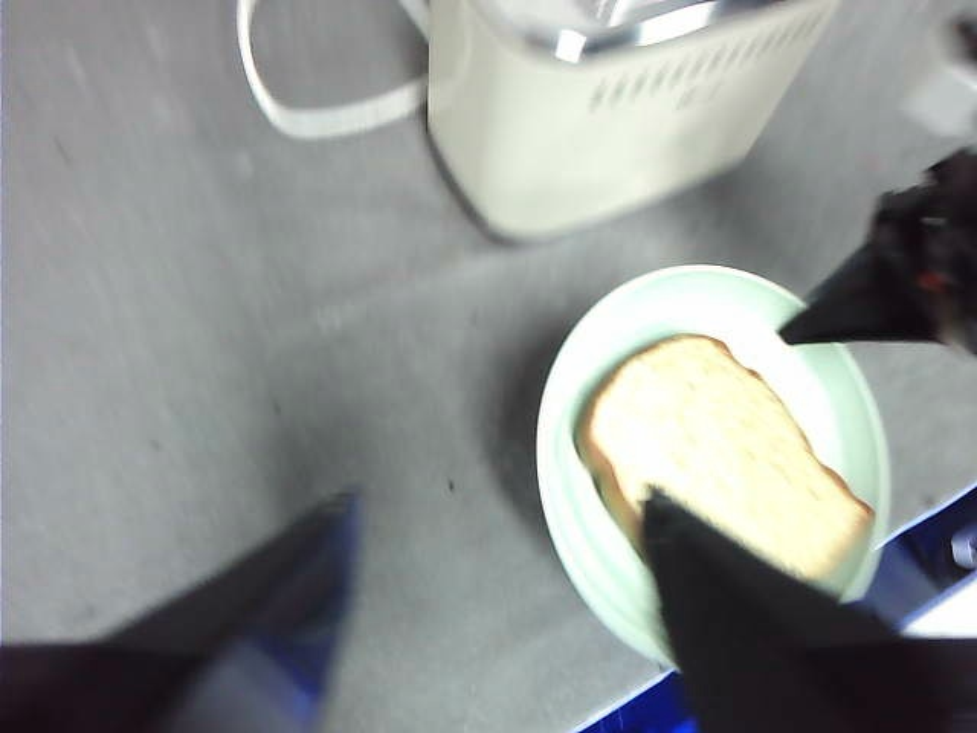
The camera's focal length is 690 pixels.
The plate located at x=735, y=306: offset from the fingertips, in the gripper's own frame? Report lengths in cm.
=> right 12.7 cm; down 2.9 cm; forward 24.8 cm
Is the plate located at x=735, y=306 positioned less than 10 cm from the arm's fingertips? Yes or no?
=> no
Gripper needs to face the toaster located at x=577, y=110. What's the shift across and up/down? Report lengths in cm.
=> right 4.3 cm; up 7.0 cm
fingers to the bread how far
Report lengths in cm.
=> 23.1 cm
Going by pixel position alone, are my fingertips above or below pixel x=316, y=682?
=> above
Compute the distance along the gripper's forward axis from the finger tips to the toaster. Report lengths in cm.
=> 29.5 cm
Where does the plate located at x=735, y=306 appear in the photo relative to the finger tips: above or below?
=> above
